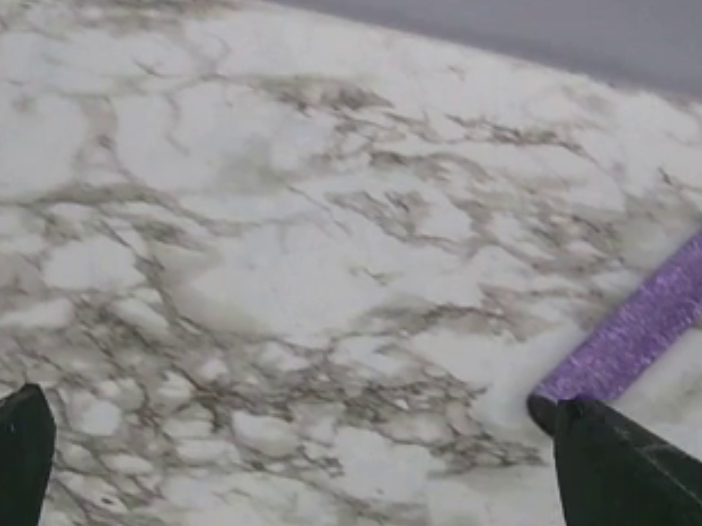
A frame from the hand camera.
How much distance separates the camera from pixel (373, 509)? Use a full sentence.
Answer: From the viewpoint of this photo, pixel (373, 509) is 48.1 centimetres away.
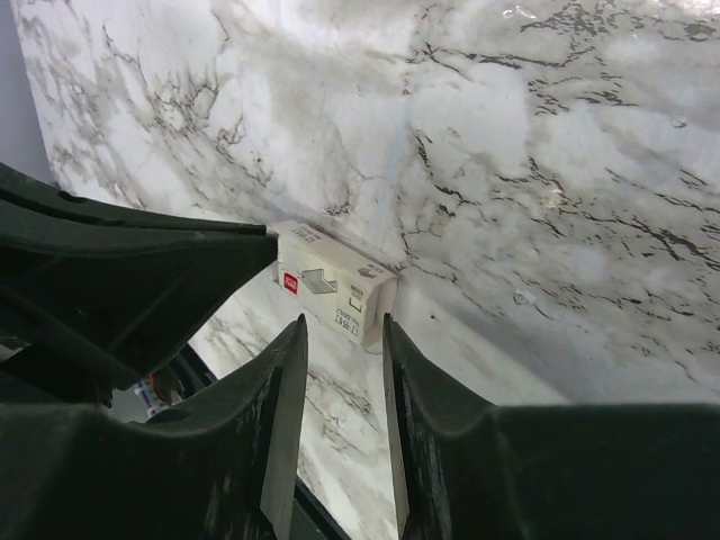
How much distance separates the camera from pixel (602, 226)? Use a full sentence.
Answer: From the viewpoint of this photo, pixel (602, 226) is 11.5 centimetres away.
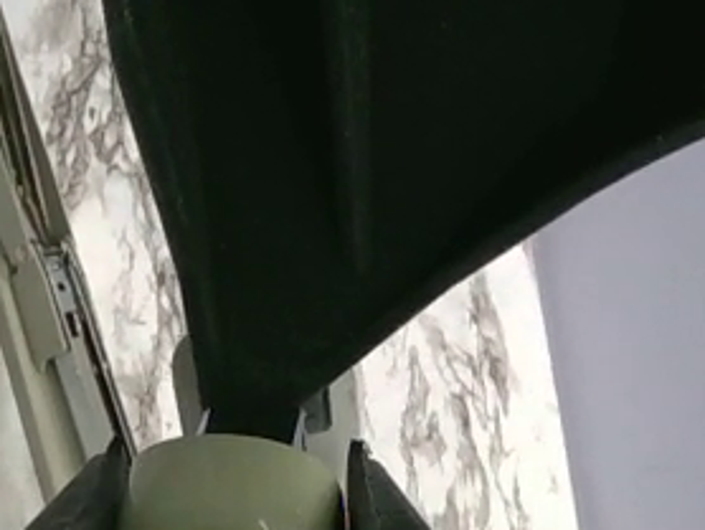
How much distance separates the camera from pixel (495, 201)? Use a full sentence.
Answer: From the viewpoint of this photo, pixel (495, 201) is 12.3 centimetres away.
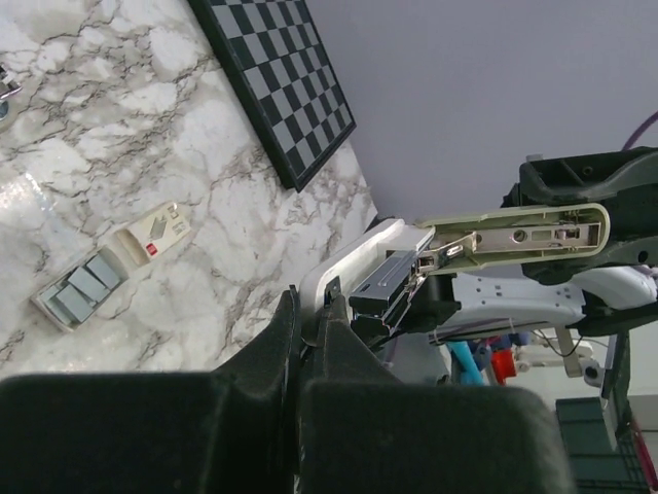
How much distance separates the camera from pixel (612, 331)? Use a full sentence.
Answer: From the viewpoint of this photo, pixel (612, 331) is 56.4 centimetres away.
